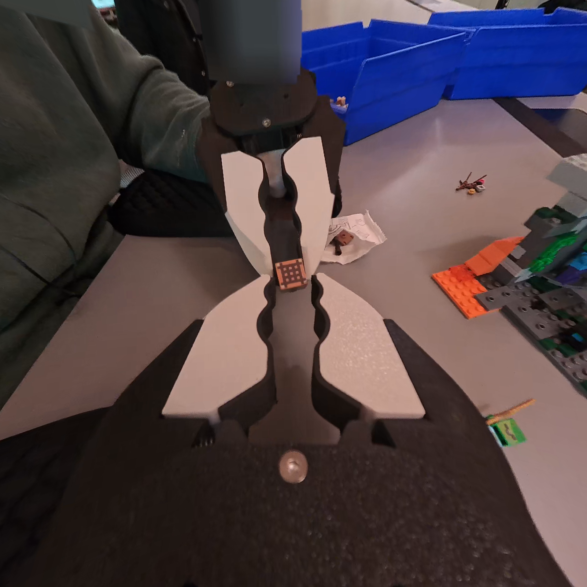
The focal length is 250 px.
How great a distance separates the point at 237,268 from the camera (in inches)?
9.30

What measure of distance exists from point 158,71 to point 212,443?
16.48 inches

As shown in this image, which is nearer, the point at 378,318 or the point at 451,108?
the point at 378,318

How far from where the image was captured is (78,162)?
0.729 ft

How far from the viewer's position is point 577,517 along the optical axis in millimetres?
128

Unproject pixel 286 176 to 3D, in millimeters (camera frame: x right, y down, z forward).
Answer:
(-4, -74, 156)

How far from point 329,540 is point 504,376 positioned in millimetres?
194

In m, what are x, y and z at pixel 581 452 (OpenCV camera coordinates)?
(0.169, 0.094, 0.145)

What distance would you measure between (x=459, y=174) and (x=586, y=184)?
21.1 cm

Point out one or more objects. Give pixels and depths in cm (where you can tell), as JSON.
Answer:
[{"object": "block", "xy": [290, 275], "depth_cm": 13.8}, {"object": "torn white packet", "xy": [352, 236]}, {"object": "tan stick", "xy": [517, 408], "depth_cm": 13.8}]

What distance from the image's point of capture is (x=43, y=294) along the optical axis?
200 mm

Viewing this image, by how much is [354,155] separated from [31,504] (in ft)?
1.49

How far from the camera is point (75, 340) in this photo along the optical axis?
7.60 inches

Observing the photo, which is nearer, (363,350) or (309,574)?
(309,574)

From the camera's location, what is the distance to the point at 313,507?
4.4cm

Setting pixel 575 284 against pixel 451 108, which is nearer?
pixel 575 284

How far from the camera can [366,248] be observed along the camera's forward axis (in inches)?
9.11

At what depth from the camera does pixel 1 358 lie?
0.564 feet
